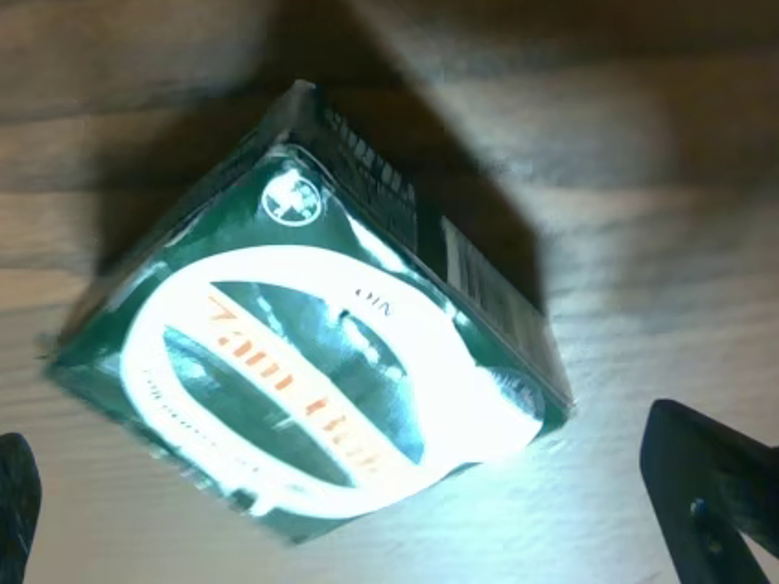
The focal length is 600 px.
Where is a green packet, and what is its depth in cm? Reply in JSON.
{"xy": [308, 341], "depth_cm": 8.8}
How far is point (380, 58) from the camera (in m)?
0.090
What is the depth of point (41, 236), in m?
0.116
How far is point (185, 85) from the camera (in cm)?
9.6
